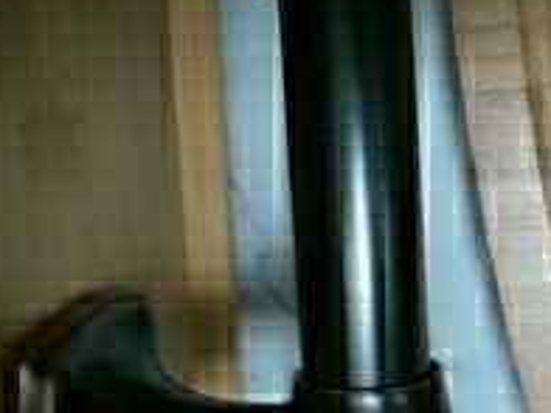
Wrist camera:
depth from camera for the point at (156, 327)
185 mm
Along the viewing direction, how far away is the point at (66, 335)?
140 mm
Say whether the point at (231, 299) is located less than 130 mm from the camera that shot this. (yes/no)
no
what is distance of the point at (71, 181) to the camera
148 mm
